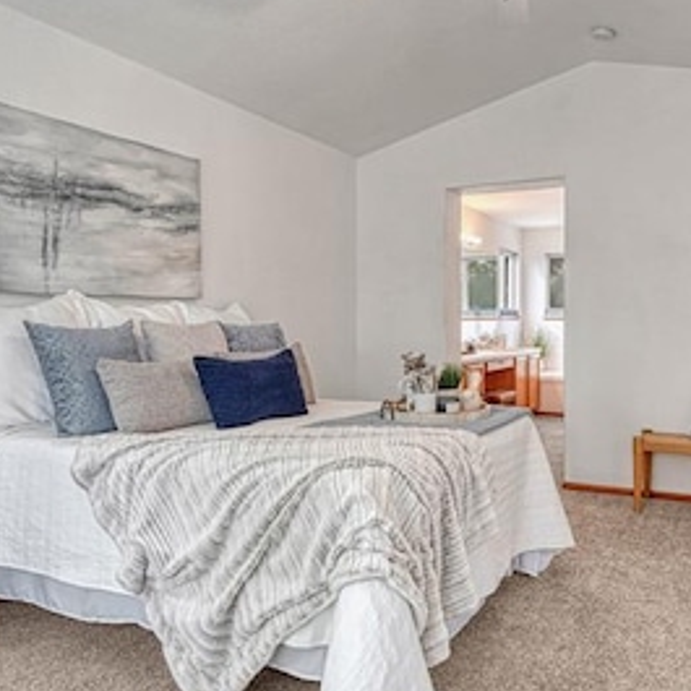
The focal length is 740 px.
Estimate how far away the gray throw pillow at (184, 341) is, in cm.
310.5
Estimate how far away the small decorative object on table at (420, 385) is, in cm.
309.4
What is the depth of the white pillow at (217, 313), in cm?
375.2
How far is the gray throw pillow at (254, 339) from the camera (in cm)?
359.5
